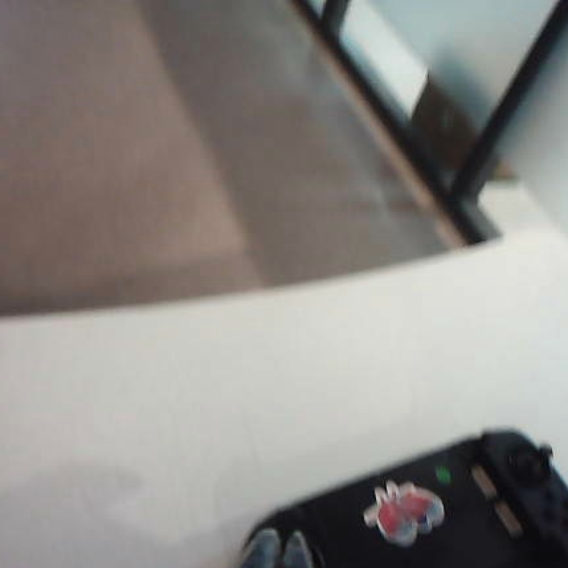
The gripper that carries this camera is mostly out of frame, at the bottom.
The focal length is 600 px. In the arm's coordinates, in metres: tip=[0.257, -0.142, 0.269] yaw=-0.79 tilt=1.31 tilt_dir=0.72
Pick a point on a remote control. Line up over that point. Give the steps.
Remote control: at (446, 523)
Where the gripper would land: below the image
Gap right in the image ≈ 0.134 m
Gap up in the image ≈ 0.132 m
Image right, in the arm's axes = (cos(yaw), sin(yaw)) = (cos(-0.79), sin(-0.79)) = (0.704, -0.710)
Image up, in the arm's axes = (-sin(yaw), cos(yaw)) = (0.710, 0.704)
Move = gap right × image right + gap up × image up = 0.134 × (0.704, -0.710) + 0.132 × (0.710, 0.704) = (0.188, -0.002) m
New position = tip + move = (0.257, -0.142) + (0.188, -0.002) = (0.445, -0.144) m
Distance to move = √(0.188² + (-0.002)²) = 0.188 m
Lined up before moving (within 0.02 m)? 0.188 ≥ 0.02, so no
